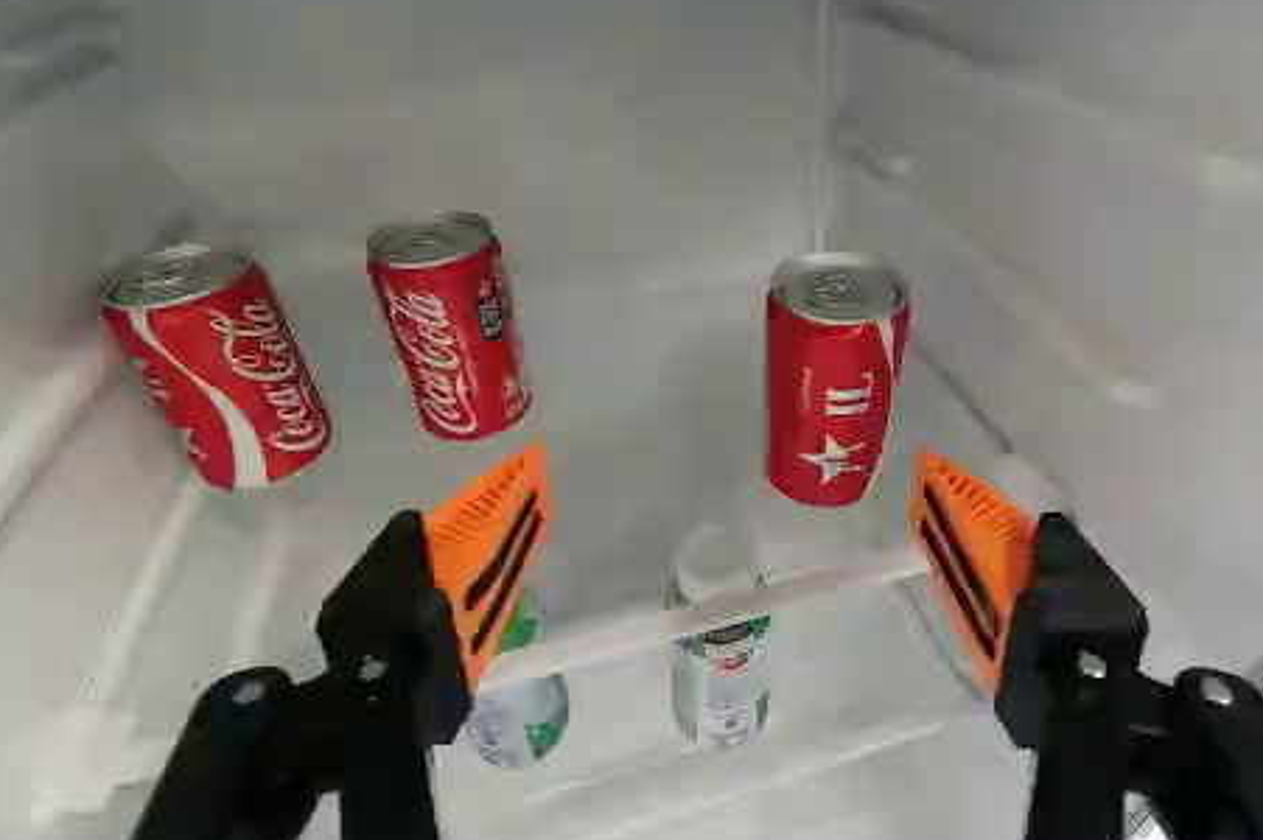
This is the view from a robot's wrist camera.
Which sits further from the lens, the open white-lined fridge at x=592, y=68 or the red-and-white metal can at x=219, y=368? The open white-lined fridge.
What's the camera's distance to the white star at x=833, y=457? Around 28.4 cm.
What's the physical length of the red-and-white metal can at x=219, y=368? Around 11.2 cm.
